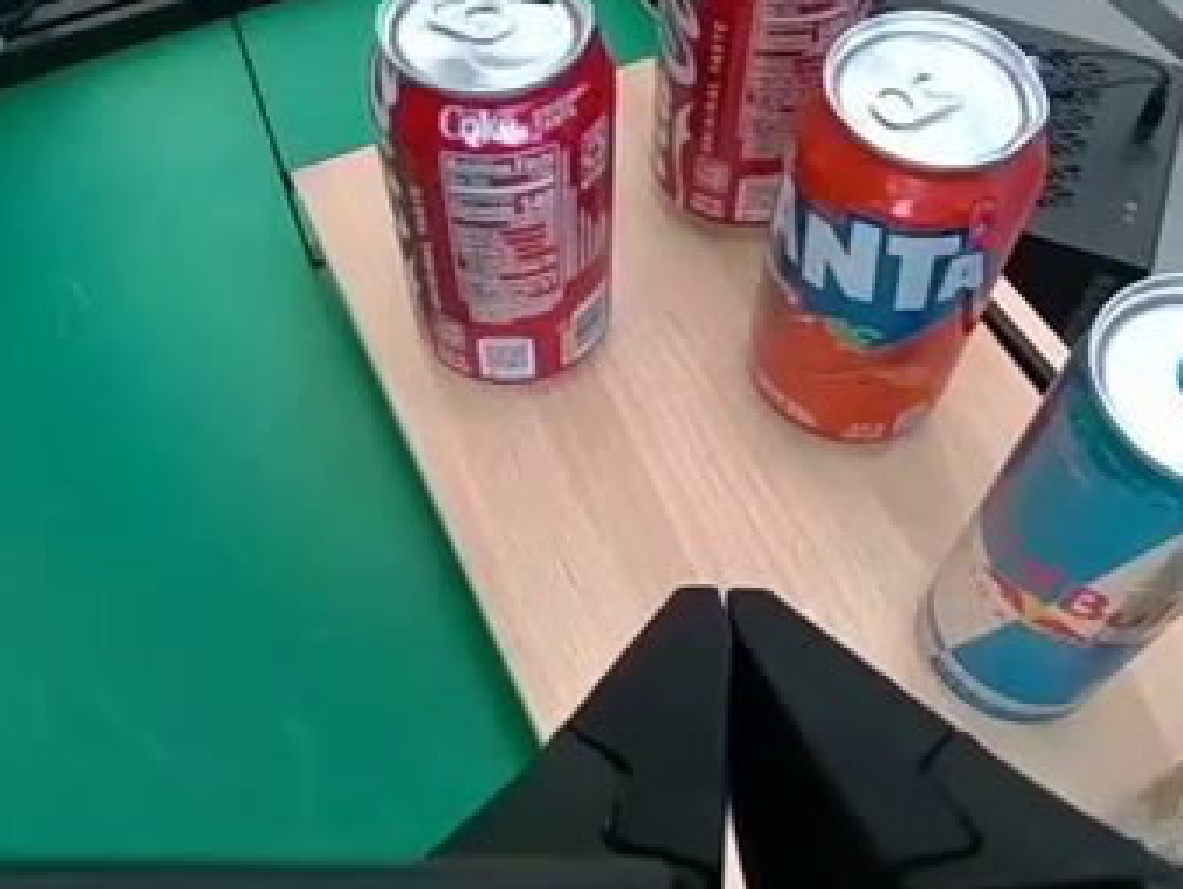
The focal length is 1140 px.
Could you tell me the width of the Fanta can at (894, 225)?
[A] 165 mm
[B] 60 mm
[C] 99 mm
[B]
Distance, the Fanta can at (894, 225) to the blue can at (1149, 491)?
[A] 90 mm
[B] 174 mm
[A]
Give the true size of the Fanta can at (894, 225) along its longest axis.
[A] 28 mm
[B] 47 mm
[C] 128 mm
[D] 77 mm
[C]
